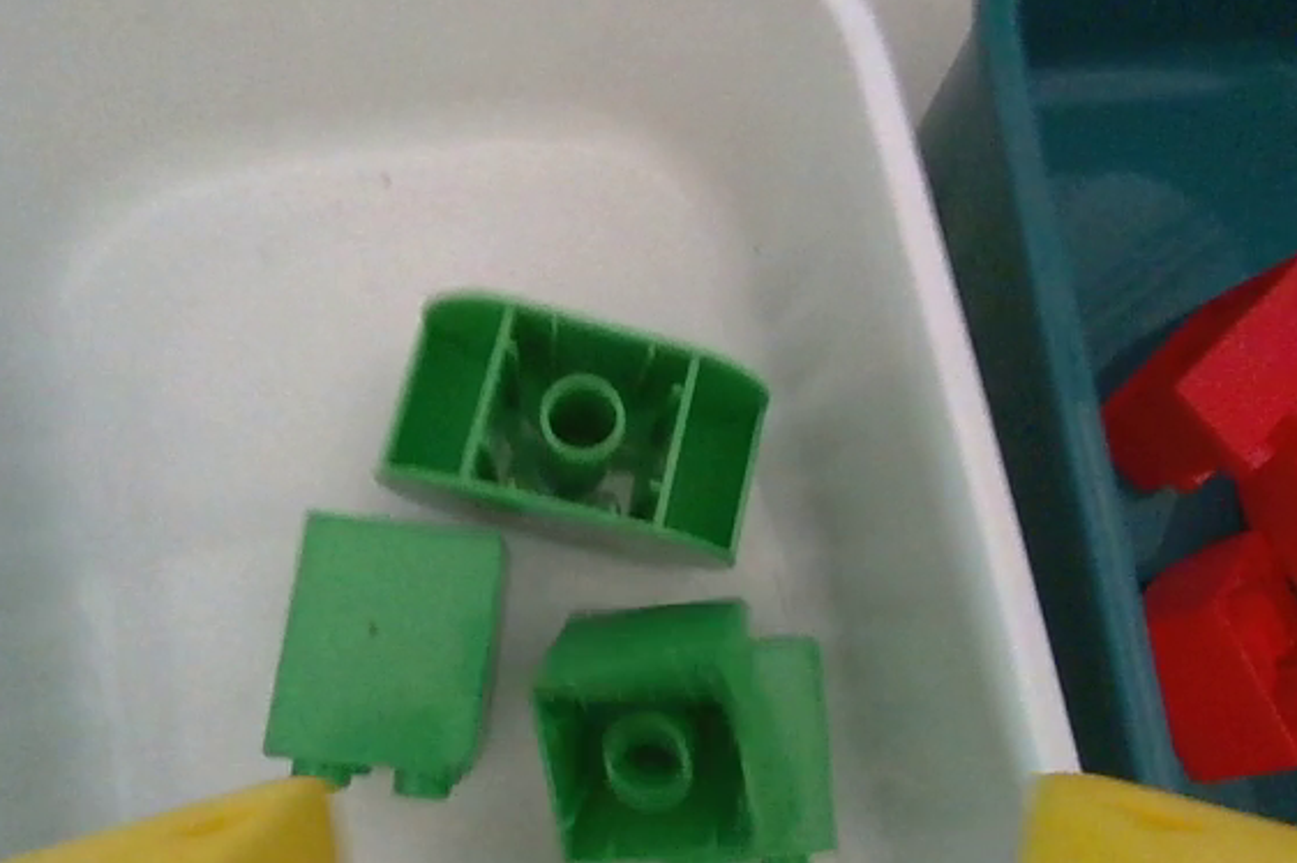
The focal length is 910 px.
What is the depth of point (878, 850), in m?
0.168
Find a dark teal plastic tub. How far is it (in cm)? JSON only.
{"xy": [1175, 104], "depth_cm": 21.2}
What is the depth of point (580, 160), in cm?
18.4
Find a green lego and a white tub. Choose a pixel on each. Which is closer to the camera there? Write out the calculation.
Green lego: at (395, 601), depth ≈ 14.1 cm
White tub: at (236, 139), depth ≈ 17.1 cm
Compare the depths: 14.1 < 17.1
Answer: green lego
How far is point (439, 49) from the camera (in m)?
0.167
